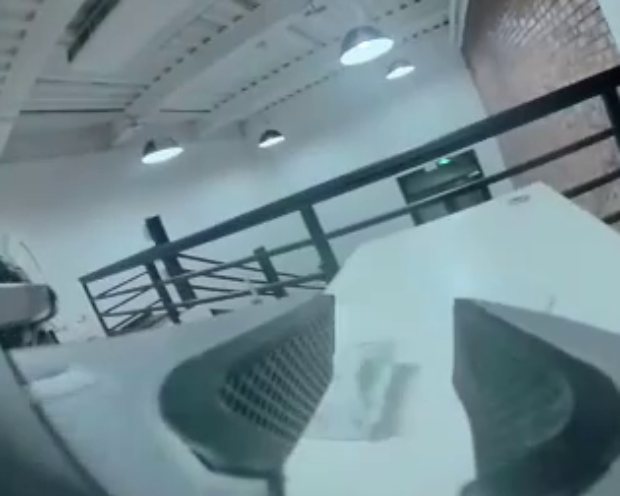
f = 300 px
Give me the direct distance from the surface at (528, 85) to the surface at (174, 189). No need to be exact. 5.7 m
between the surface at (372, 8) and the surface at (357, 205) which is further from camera the surface at (357, 205)
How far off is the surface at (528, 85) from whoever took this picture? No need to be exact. 1.9 m
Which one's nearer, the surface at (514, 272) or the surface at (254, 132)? the surface at (514, 272)
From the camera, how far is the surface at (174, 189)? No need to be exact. 5.5 m
